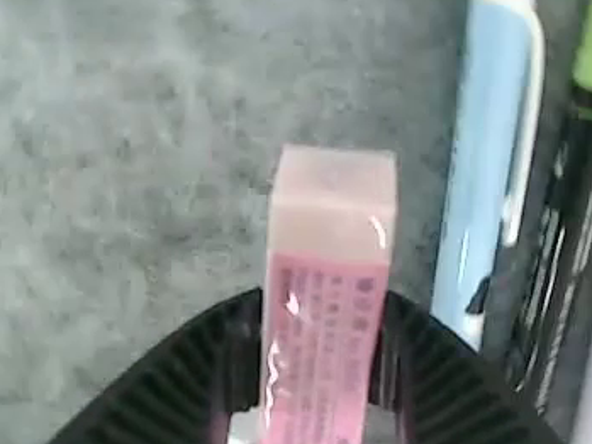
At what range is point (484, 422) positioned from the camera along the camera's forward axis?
97 mm

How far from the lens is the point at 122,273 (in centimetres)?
16.1

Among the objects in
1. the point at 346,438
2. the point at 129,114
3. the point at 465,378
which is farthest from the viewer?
the point at 129,114

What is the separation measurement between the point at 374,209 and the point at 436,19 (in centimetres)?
4.8

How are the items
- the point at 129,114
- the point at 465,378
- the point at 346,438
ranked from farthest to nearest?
the point at 129,114 → the point at 346,438 → the point at 465,378

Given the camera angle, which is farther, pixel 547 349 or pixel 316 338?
pixel 547 349

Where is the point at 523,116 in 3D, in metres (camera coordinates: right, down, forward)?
(0.043, -0.020, 0.140)

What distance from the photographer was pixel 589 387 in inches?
6.36

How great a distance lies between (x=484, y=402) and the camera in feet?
0.332

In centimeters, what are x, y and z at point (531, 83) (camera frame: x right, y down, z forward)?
(4.4, -2.6, 13.8)

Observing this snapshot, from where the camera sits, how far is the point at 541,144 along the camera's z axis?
144mm

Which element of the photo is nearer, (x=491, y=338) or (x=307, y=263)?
(x=307, y=263)

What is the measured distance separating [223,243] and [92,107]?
3.6 cm

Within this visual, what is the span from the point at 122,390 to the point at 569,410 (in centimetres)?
10.8

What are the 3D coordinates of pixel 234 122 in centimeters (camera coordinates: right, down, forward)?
(-1.2, -1.9, 14.7)

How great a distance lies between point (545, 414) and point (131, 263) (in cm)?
9.6

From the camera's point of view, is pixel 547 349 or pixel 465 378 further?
pixel 547 349

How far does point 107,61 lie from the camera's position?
0.144 meters

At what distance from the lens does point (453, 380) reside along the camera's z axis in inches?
4.19

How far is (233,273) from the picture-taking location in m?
0.159

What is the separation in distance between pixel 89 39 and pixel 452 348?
0.086m

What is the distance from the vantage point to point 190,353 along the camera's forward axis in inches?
4.39
